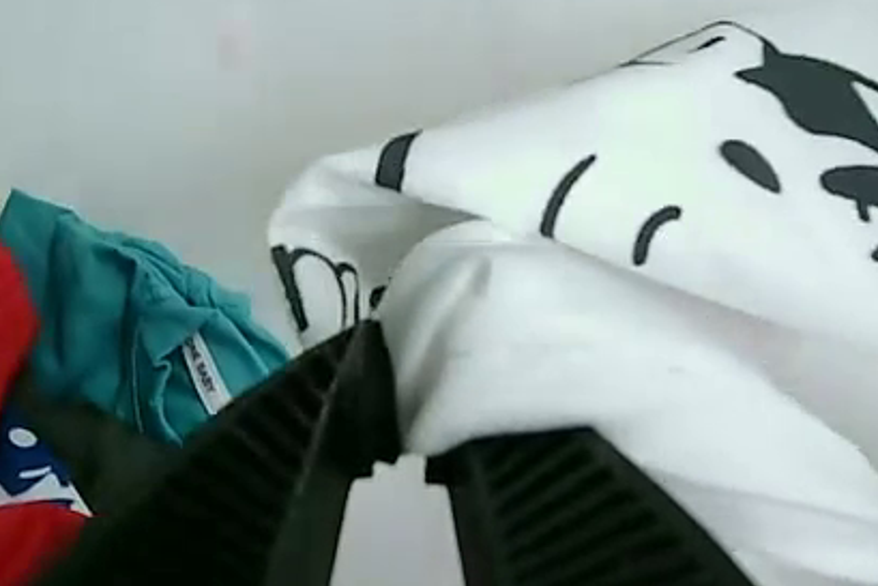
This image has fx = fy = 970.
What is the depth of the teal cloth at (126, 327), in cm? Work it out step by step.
Real size: about 6.3 cm
Endpoints: (95, 405), (160, 245)
Size in the image = sqrt((160 - 95)^2 + (405 - 245)^2) = 173 px
Distance = focal length * real size / size in the image = 970 * 6.3 / 173 = 35.3 cm
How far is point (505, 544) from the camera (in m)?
0.095
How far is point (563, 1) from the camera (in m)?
0.384
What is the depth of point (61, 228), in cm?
36.7
